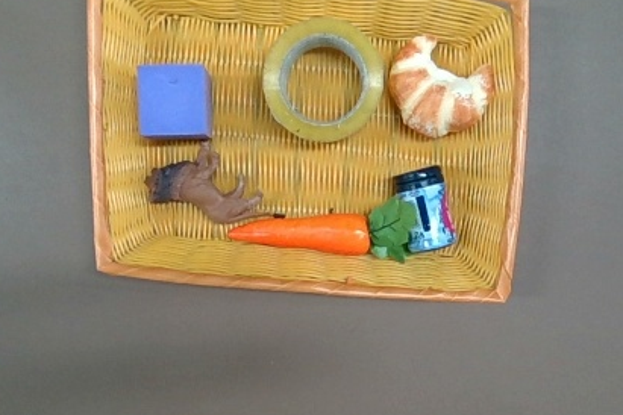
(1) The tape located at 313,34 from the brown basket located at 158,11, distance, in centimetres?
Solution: Measured in 3D, the distance from the tape located at 313,34 to the brown basket located at 158,11 is 15.5 centimetres.
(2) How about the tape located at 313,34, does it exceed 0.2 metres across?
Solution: no
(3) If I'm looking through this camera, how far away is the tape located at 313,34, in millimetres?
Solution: From the lens, the tape located at 313,34 is about 534 millimetres away.
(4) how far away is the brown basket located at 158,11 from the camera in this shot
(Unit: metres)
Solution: The distance from the camera to the brown basket located at 158,11 is 0.559 metres.
